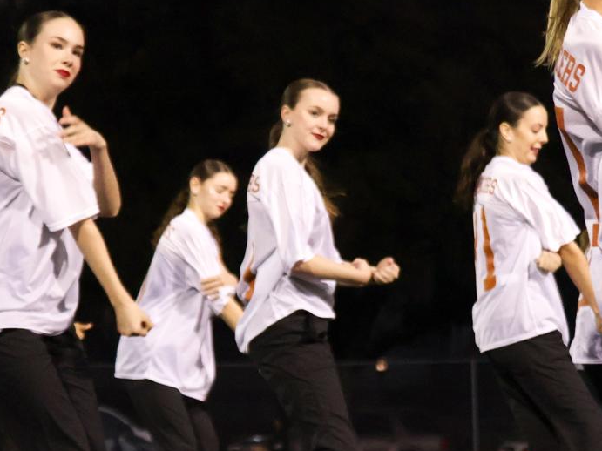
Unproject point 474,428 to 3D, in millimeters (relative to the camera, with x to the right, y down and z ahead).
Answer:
(2315, 2725, 28280)

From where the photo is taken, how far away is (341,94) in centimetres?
3797

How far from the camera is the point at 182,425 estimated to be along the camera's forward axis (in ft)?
38.4

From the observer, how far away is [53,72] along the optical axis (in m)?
7.47

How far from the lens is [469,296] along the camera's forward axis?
37.5 metres

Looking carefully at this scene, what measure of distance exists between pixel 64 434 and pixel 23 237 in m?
0.69

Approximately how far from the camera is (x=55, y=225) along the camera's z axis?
284 inches

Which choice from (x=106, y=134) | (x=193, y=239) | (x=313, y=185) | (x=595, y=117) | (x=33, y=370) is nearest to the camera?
(x=595, y=117)

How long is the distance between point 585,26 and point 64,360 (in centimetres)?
326

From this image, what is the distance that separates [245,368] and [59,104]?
9.43 meters

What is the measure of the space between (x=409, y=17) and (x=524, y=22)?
2109 millimetres

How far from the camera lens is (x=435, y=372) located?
1125 inches

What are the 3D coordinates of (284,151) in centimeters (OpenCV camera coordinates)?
(-7, -32, 909)

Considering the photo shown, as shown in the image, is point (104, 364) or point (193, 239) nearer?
point (193, 239)

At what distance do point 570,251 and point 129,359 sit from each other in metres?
3.17

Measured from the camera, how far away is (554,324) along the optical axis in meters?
9.58

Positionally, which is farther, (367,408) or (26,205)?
(367,408)

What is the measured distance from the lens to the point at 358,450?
29.0ft

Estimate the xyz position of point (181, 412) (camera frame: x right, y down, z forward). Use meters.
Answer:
(-0.66, 1.03, 11.76)

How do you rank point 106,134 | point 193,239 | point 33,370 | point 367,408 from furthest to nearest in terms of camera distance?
point 106,134, point 367,408, point 193,239, point 33,370

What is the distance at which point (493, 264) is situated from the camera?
9740 millimetres

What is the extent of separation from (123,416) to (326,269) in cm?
2035

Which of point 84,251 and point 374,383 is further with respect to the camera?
point 374,383
